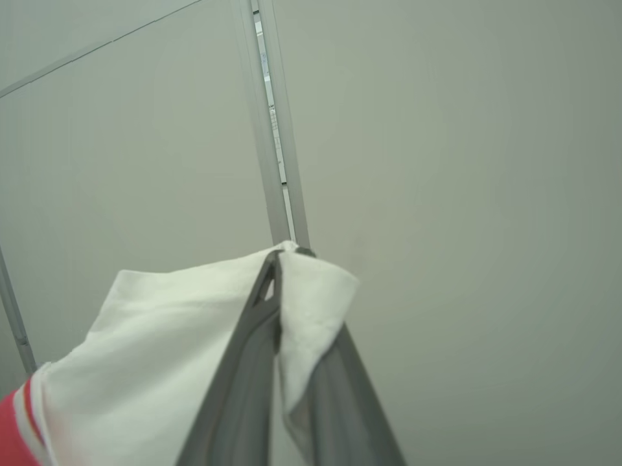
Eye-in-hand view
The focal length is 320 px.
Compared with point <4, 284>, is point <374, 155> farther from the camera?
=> Nope.
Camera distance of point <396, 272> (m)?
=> 0.526
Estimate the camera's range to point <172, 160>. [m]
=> 0.575
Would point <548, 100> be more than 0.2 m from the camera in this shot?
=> Yep.
